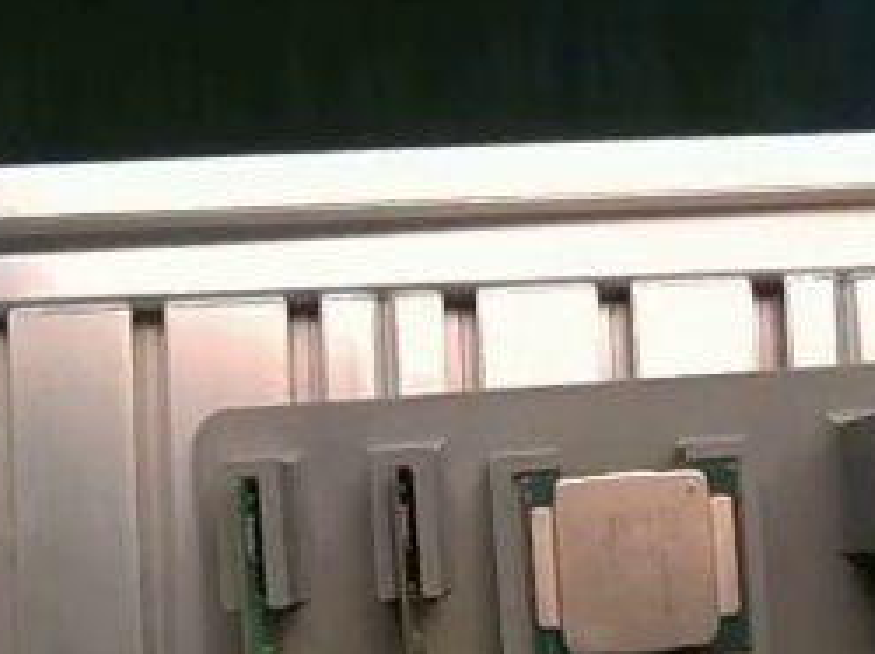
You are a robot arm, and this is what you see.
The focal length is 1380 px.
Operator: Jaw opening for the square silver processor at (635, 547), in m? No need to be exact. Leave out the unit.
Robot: 0.04
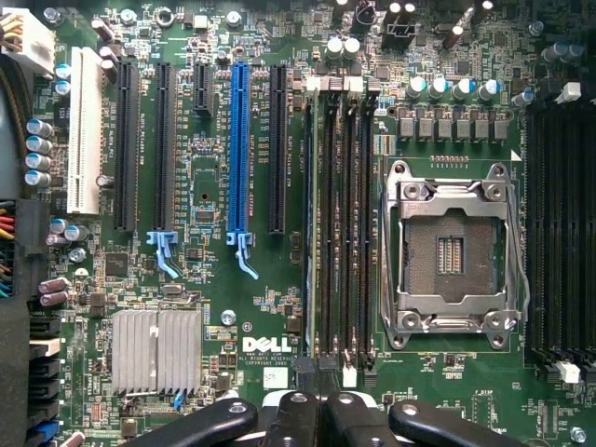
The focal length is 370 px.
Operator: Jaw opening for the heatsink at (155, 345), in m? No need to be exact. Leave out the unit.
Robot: 0.05
